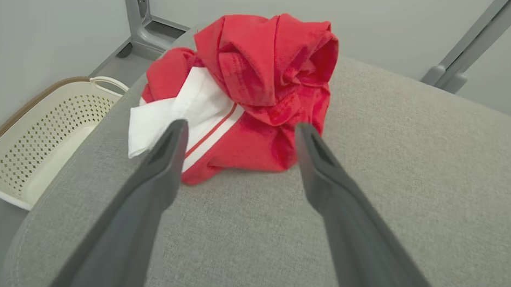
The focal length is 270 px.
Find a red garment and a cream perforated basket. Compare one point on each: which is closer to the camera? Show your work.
Red garment: at (268, 57), depth ≈ 22.6 cm
Cream perforated basket: at (23, 156), depth ≈ 55.3 cm
Depths: 22.6 < 55.3
Closer to the camera: red garment
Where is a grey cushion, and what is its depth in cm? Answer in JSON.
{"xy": [469, 177], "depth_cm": 33.4}
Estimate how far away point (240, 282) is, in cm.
23.4
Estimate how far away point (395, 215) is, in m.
0.286
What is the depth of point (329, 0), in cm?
75.0
